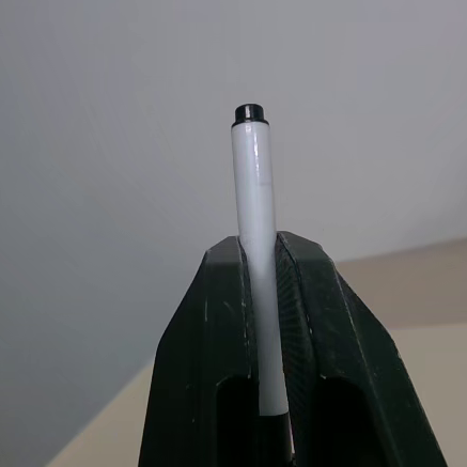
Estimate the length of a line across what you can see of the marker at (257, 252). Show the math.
Actual span ≈ 6.9 cm
Edge pixels: (248, 105), (269, 415)
Span in the image = sqrt((269 - 248)^2 + (415 - 105)^2) = 311 px
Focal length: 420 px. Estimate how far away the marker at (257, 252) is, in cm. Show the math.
Depth = focal length * actual span / span in the image = 420 * 6.9 / 311 = 9.3 cm
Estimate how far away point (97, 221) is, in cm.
75.1
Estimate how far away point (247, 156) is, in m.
0.101
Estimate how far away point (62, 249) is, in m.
0.778
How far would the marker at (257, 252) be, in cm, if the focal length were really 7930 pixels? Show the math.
Depth = focal length * actual span / span in the image = 7930 * 6.9 / 311 = 175.9 cm
